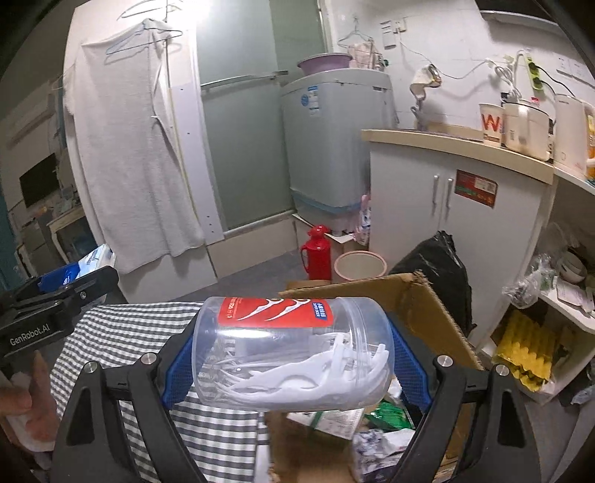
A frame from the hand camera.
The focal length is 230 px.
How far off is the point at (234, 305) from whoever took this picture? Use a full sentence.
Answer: Measured from the camera, the point at (234, 305) is 9.7 centimetres away.
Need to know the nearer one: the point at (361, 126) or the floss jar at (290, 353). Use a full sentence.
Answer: Of the point at (361, 126) and the floss jar at (290, 353), the camera is closer to the floss jar at (290, 353).
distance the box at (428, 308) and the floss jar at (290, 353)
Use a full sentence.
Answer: The direct distance between the box at (428, 308) and the floss jar at (290, 353) works out to 28.2 centimetres.
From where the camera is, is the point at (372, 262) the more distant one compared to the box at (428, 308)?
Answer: yes
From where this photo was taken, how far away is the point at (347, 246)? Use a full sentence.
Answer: The point at (347, 246) lies at roughly 111.0 centimetres from the camera.
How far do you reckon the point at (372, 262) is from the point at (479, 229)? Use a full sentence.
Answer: A straight line from the point at (372, 262) to the point at (479, 229) would be 53.7 centimetres long.
